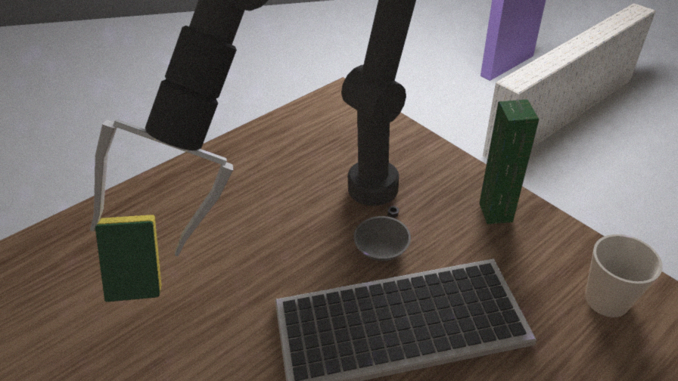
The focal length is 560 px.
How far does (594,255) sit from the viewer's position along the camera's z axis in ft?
2.18

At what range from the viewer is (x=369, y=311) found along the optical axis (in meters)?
0.70

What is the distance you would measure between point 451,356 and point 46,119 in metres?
2.17

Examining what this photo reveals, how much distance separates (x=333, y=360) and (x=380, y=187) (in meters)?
0.29

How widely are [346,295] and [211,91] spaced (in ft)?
1.02

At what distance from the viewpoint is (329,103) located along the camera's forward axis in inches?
42.00

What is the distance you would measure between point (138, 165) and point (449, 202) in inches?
59.08

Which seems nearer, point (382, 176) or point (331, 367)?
point (331, 367)

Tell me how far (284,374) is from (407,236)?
254 mm

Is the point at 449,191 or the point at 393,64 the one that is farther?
the point at 449,191

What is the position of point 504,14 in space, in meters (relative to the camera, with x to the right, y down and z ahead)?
(0.646, -0.687, 2.169)

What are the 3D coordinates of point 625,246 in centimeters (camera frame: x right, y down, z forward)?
(35.7, 7.0, 69.2)

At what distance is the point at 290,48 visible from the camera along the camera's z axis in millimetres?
2640

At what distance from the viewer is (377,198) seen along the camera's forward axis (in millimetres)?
843

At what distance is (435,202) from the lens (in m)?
0.86

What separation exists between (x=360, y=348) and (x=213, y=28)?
397 mm

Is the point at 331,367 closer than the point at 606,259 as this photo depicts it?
Yes

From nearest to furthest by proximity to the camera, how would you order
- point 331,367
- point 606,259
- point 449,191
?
point 331,367
point 606,259
point 449,191

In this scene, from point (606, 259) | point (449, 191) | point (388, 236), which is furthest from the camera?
point (449, 191)

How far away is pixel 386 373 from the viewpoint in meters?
0.65

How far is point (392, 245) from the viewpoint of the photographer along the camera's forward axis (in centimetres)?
79.4

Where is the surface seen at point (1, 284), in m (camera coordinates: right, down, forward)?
(-0.471, 0.131, 0.775)

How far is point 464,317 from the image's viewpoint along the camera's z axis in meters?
0.69
